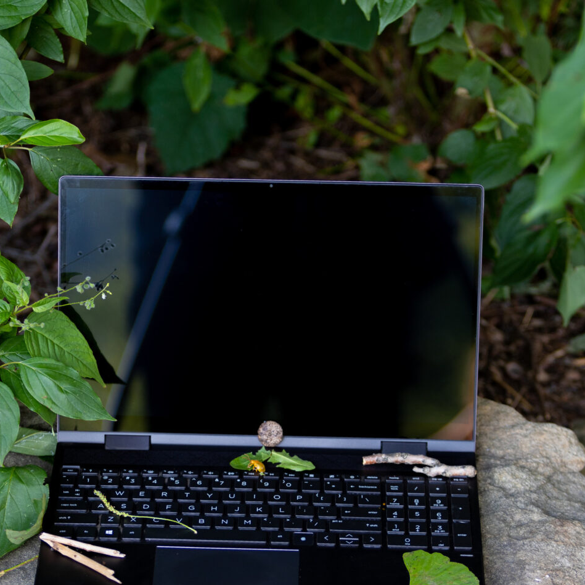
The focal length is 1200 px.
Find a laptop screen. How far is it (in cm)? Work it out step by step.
Location: (277, 304)
Edge pixels: (63, 285), (476, 323)
Size in the image = sqrt((476 - 63)^2 + (323 - 285)^2) = 415 px
Actual size: about 35.6 cm
Distance from the camera = focal length * actual size / size in the image = 1200 * 35.6 / 415 = 102.9 cm
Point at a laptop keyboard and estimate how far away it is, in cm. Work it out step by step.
Location: (263, 510)
Edge pixels: (55, 503), (468, 516)
Size in the image = sqrt((468 - 55)^2 + (516 - 503)^2) = 413 px
Actual size: about 33.8 cm
Distance from the camera = focal length * actual size / size in the image = 1200 * 33.8 / 413 = 98.2 cm
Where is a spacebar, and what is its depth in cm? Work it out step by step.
Location: (205, 537)
Edge pixels: (145, 535), (265, 537)
Size in the image = sqrt((265 - 145)^2 + (537 - 535)^2) = 120 px
Actual size: about 9.6 cm
Distance from the camera = focal length * actual size / size in the image = 1200 * 9.6 / 120 = 96.0 cm
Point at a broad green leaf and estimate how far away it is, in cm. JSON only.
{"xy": [4, 508], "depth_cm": 96.5}
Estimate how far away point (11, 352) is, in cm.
95.6
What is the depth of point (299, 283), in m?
1.027
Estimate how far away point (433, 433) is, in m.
1.035
